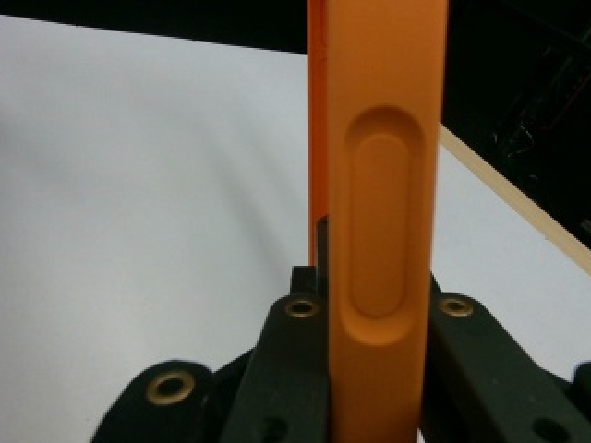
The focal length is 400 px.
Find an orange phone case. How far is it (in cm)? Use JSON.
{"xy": [385, 63], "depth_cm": 4.4}
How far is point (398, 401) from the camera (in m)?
0.058
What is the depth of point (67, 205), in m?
0.249
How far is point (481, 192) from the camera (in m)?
0.442
